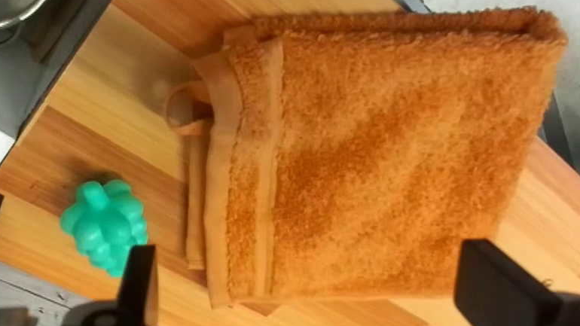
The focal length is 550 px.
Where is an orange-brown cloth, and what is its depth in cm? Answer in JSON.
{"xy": [378, 112], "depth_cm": 26.1}
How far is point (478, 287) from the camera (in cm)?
14.2
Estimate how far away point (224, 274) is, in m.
0.314
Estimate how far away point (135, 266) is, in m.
0.137
